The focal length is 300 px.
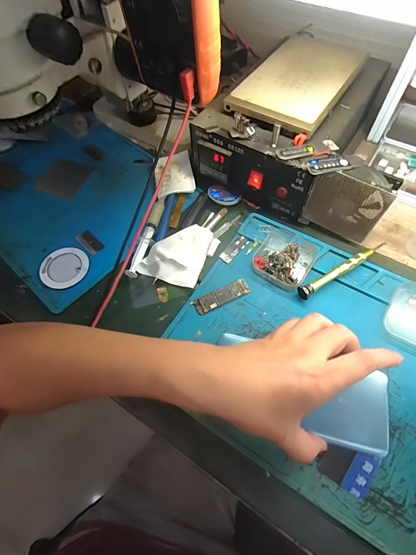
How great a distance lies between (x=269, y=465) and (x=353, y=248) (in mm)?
257

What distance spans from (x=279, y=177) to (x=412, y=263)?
0.623 ft

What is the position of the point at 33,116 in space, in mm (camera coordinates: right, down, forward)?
(-183, -168, 312)

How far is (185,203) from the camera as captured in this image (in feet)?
1.342

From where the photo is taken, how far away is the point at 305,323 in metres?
0.272

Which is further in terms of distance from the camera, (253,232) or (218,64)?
(253,232)

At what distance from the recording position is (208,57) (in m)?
0.256

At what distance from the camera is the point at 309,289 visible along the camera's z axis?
323mm

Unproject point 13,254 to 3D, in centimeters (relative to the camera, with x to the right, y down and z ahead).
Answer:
(-24.6, -2.9, 37.7)

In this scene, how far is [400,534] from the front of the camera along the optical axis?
0.232 metres

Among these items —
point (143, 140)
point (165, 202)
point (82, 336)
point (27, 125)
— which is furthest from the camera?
point (143, 140)

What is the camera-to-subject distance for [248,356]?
0.768 feet

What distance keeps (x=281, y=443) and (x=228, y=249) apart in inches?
8.50

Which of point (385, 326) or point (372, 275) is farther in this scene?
point (372, 275)

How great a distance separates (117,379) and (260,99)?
33.7cm

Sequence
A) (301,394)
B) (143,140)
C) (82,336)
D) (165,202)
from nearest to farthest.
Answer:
(301,394) < (82,336) < (165,202) < (143,140)

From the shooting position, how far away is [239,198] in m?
0.396

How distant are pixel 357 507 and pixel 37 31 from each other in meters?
0.467

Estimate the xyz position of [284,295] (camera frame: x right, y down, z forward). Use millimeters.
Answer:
(87, 21, 338)

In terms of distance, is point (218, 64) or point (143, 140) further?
point (143, 140)

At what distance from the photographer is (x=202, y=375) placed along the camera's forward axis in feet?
0.712

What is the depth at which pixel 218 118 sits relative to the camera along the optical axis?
14.16 inches

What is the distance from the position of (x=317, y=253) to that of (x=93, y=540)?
1.593ft
